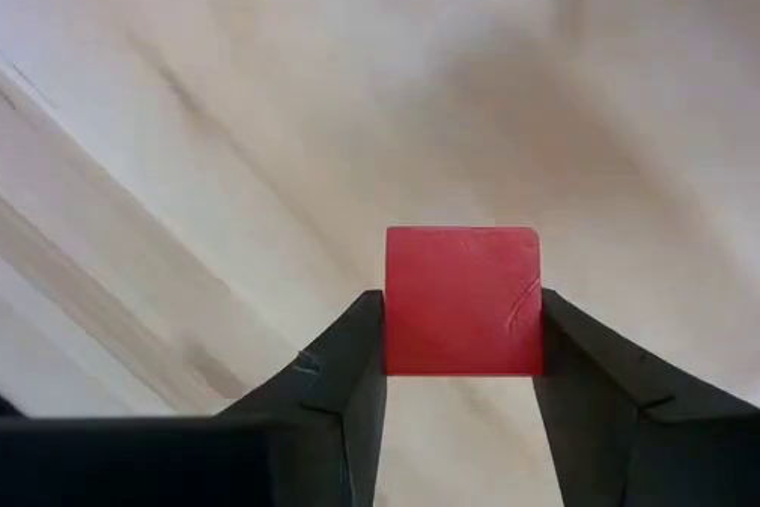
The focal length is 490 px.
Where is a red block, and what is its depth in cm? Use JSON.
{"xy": [464, 303], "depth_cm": 9.2}
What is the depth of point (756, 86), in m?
0.116
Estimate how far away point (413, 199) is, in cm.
14.5
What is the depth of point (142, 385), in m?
0.198
